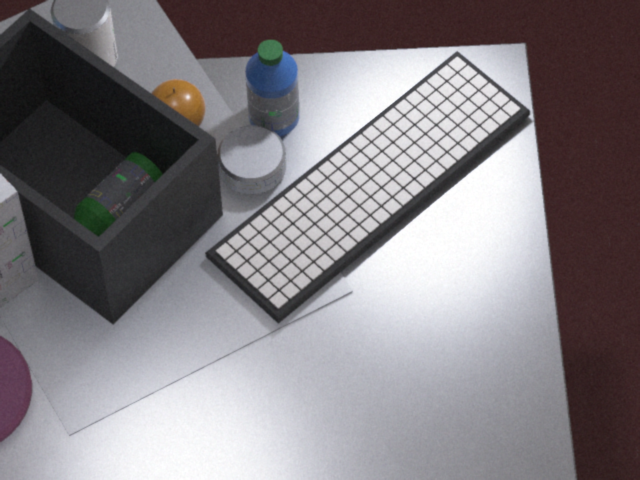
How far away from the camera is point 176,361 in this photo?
2.708 metres

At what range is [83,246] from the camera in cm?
261.3

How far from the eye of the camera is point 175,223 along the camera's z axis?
271.3 cm

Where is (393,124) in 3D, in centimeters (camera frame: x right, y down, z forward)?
(9.2, -14.5, 286.2)

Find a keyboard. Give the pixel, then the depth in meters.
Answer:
[366,186], 2.811 meters

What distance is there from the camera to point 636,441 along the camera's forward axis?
333.4 centimetres

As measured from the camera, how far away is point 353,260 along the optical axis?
2.770 m

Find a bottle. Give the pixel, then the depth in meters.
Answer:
[272, 89], 2.790 meters

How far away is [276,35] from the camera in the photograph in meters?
3.726

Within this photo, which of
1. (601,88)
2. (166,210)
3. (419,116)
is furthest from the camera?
(601,88)

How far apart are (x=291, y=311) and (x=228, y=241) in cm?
12.0

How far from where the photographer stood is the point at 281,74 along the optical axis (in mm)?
2785

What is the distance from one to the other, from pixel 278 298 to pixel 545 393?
33.7 cm

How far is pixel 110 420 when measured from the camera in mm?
2671

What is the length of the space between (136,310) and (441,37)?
113.8 cm

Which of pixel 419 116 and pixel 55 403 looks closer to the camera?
pixel 55 403

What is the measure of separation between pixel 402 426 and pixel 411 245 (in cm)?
24.7

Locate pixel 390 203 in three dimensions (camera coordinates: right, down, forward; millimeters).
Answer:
(86, -45, 2798)
